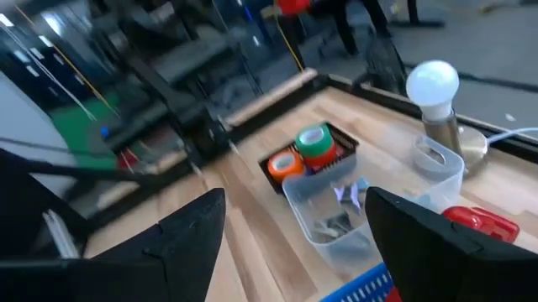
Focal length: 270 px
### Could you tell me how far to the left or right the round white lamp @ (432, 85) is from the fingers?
Relative to the jaws, the side-to-side position of the round white lamp @ (432, 85) is 18.0 centimetres to the right.

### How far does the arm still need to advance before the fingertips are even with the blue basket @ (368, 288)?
Along where the gripper points, the separation between its tips and the blue basket is 11.3 centimetres.

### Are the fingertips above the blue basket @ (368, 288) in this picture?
Yes.

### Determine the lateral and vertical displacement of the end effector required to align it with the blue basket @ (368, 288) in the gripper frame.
To center the blue basket @ (368, 288) on the tool axis, the gripper moves 8.4 centimetres to the right and 17.3 centimetres down.

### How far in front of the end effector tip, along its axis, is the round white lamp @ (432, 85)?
Along the gripper's pointing direction, the round white lamp @ (432, 85) lies ahead of the fingertips by 24.2 centimetres.

